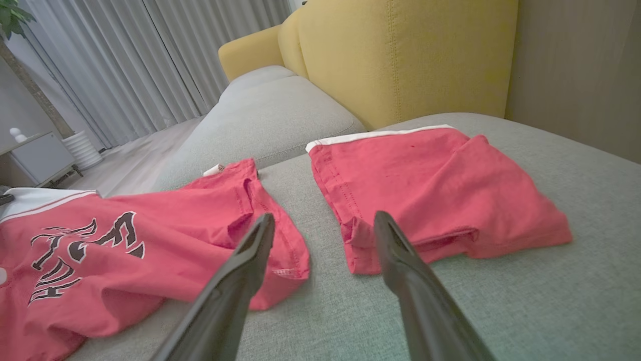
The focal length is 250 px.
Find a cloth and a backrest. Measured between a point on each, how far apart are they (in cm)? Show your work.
Cloth: pixel (428, 174), depth ≈ 20.1 cm
Backrest: pixel (408, 58), depth ≈ 48.3 cm
Difference in the image plane ≈ 27.4 cm
Depth difference = 48.3 - 20.1 = 28.2 cm
Distance = √(difference in the image plane² + depth difference²) = √(27.4² + 28.2²) = 39.3 cm
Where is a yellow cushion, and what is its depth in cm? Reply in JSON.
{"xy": [250, 53], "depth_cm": 236.3}
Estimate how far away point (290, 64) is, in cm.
187.4
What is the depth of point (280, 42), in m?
2.115
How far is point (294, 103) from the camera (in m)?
0.767
